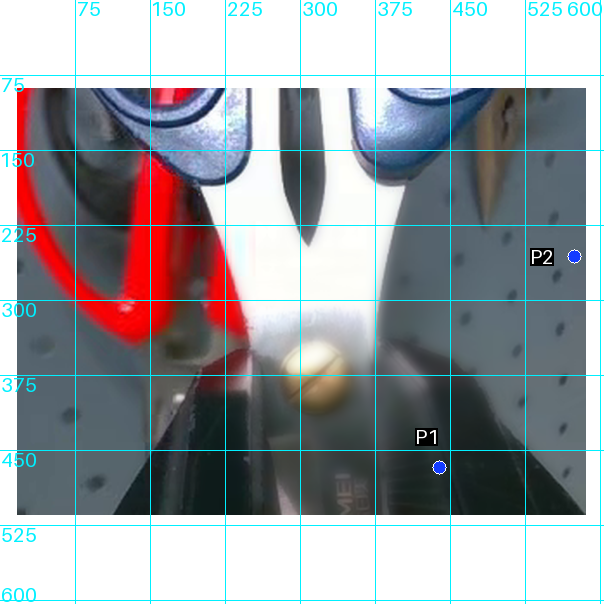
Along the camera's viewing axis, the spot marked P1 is 73 mm out.
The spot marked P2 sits 287 mm from the camera.
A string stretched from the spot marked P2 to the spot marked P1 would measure 238 mm.
